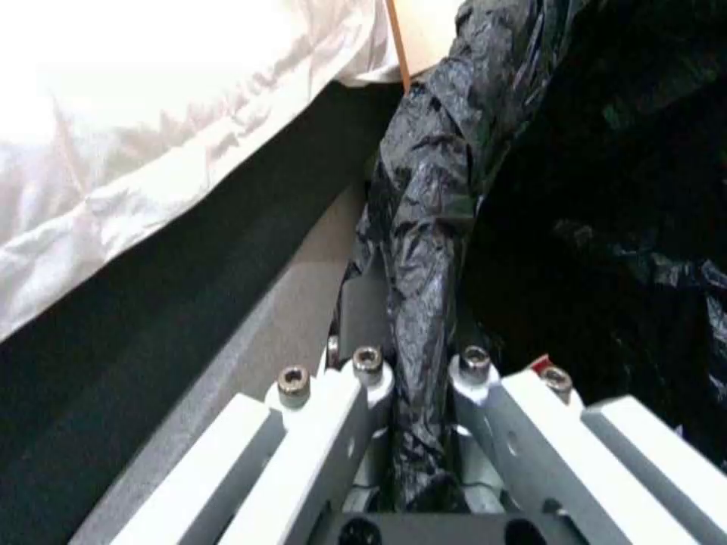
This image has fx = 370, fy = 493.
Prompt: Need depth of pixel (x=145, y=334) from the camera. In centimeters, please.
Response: 33.0

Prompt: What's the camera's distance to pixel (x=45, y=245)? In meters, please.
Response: 0.235

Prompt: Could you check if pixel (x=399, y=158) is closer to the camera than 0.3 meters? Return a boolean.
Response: true

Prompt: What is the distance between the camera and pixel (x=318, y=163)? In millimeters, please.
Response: 585

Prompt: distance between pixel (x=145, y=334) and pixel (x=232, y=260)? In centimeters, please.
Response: 11.8

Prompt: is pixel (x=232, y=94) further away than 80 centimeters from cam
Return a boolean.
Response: false

